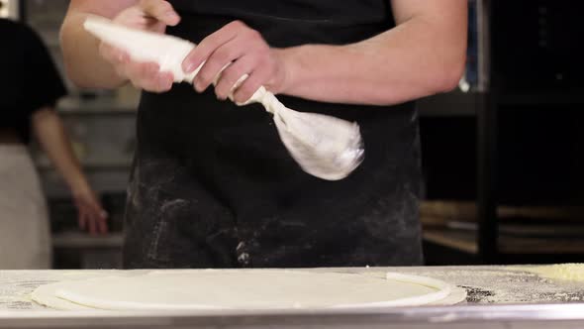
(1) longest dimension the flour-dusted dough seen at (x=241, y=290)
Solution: The longest side of the flour-dusted dough seen at (x=241, y=290) is approximately 0.43 m.
